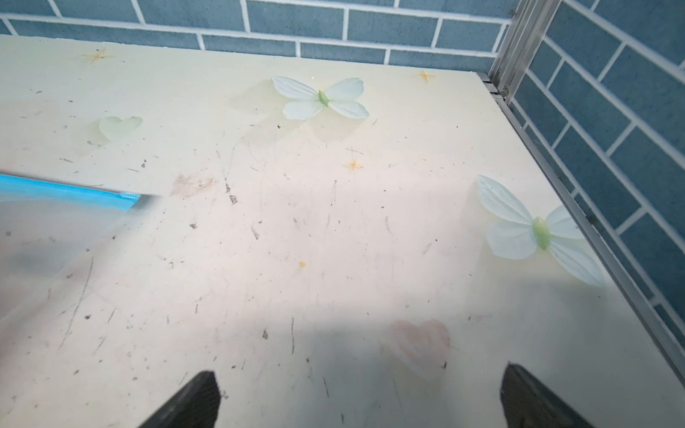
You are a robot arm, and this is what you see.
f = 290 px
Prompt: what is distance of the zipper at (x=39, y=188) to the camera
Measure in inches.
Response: 8.5

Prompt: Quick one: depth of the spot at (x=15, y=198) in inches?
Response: 8.3

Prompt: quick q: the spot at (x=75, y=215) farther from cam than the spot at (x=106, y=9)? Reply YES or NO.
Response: NO

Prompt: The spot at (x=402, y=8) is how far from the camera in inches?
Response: 14.7

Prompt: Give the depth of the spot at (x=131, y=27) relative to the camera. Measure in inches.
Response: 14.9

